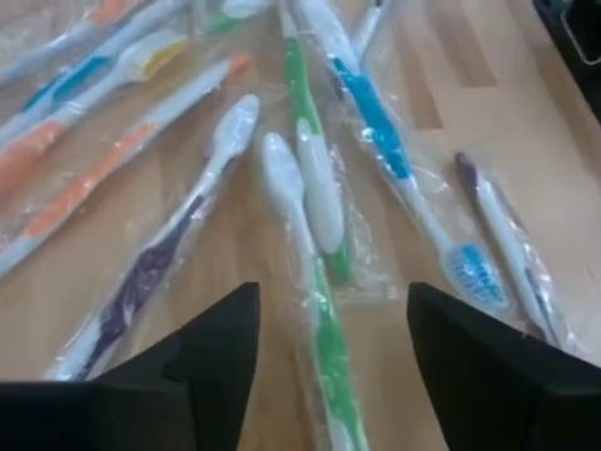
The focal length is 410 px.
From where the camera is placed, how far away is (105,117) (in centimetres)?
16.2

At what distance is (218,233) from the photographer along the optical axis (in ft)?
0.508

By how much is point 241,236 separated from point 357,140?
0.219 feet

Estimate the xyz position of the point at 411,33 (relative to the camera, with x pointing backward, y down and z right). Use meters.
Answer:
(-0.222, -0.106, 0.061)

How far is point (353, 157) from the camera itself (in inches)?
6.99

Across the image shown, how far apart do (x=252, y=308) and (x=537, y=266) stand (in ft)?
0.431

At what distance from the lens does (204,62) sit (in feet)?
0.597

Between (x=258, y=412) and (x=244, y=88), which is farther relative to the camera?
(x=244, y=88)

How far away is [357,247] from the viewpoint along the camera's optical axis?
0.532 feet

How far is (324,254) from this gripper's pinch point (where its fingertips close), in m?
0.049

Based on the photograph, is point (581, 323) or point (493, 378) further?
point (581, 323)

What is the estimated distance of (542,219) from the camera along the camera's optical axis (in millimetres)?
186

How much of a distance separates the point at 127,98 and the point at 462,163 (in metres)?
0.148

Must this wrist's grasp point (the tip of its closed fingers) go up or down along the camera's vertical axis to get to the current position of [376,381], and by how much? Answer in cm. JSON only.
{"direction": "down", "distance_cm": 3.5}

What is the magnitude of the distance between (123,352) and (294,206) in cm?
7.7

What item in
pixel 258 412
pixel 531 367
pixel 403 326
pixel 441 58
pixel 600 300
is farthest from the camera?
pixel 441 58

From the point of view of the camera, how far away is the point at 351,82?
6.97 inches

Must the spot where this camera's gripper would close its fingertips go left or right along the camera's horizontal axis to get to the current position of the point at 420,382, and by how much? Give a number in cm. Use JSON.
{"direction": "right", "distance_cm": 3.2}

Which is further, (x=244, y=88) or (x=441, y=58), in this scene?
(x=441, y=58)

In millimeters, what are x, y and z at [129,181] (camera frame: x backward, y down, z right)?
(-157, -17, -66)

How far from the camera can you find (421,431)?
13.7 centimetres

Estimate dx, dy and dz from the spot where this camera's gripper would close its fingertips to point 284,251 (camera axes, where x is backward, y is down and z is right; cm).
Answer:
(-4.7, -1.0, -1.7)

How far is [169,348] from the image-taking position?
0.066 metres

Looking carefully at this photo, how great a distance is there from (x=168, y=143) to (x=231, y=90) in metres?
0.039

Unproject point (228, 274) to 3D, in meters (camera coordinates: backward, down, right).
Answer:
(-0.149, 0.018, -0.026)

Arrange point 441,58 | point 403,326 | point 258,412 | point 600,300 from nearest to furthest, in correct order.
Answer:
point 258,412
point 403,326
point 600,300
point 441,58

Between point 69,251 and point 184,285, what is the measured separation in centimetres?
4.2
